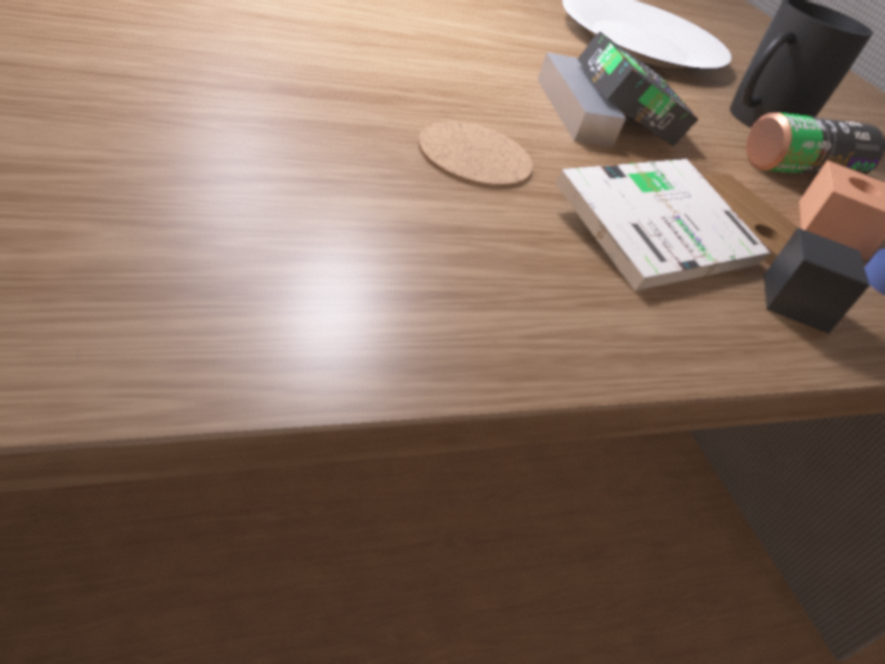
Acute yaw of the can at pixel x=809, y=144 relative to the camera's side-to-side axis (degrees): 17
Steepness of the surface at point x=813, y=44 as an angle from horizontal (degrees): 89
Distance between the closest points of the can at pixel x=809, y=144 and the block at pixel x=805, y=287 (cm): 18.3
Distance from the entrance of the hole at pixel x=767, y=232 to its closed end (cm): 0.8
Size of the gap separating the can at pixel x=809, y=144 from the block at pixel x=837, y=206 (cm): 3.4
